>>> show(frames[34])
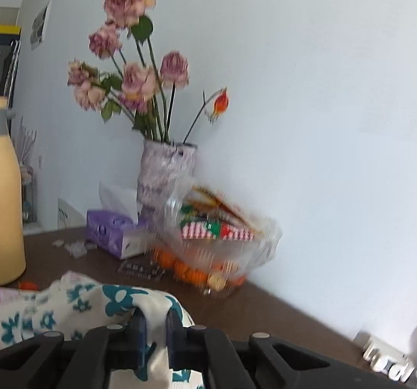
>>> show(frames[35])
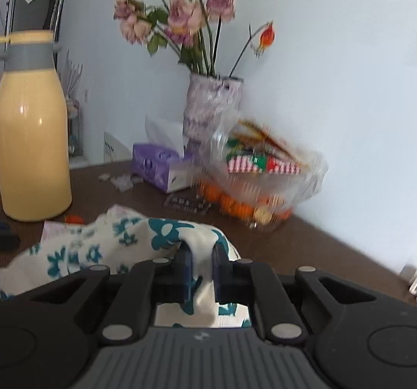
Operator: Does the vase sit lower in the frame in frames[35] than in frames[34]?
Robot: no
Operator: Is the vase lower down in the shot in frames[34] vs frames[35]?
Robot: yes
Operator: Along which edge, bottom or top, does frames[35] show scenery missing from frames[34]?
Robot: bottom
